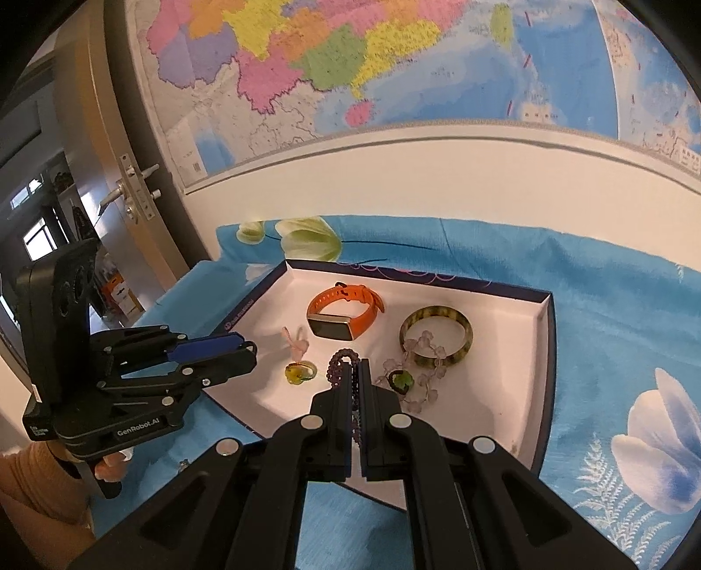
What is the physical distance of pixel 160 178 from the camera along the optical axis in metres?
0.49

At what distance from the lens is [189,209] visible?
56.6 cm

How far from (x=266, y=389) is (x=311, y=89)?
33.1 cm

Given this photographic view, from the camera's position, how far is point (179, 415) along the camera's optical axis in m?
0.11

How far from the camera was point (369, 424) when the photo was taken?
79 mm

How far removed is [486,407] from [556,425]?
5.6 centimetres

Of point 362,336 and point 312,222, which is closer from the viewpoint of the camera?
point 362,336

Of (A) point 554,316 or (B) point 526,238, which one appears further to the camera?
(B) point 526,238

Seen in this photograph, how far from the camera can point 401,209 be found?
0.31 meters

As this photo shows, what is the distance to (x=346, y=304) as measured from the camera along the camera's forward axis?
0.914 feet

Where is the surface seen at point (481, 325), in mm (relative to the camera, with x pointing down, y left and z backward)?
(19, -111, -211)

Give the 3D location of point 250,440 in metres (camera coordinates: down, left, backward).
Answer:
(0.111, 0.082, -0.186)

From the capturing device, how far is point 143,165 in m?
0.45

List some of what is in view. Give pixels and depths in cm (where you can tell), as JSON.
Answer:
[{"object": "orange watch", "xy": [344, 311]}, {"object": "small silver ring", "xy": [183, 464]}, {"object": "yellow-stone ring", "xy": [300, 372]}, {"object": "handle", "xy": [111, 197]}, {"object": "purple beaded bracelet", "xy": [340, 364]}, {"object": "green stone", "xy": [401, 379], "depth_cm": 18.3}]

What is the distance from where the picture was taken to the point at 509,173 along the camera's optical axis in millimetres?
211

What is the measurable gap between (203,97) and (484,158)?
17.68 inches

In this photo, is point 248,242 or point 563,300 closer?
point 563,300

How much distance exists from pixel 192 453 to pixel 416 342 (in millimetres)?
221
